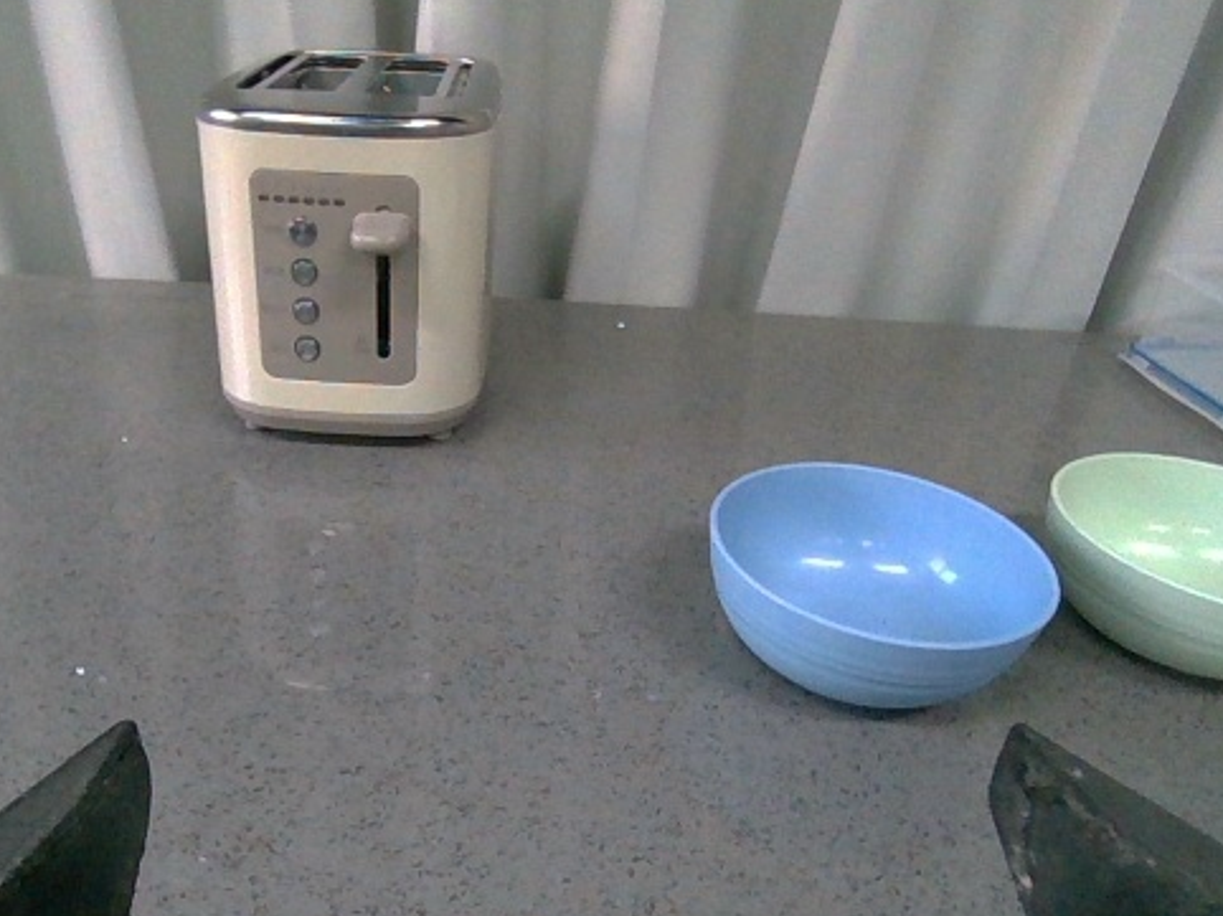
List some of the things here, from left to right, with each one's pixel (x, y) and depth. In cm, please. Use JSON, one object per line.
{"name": "cream toaster", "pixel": [348, 194], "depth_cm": 49.1}
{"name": "blue bowl", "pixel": [858, 584], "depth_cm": 45.1}

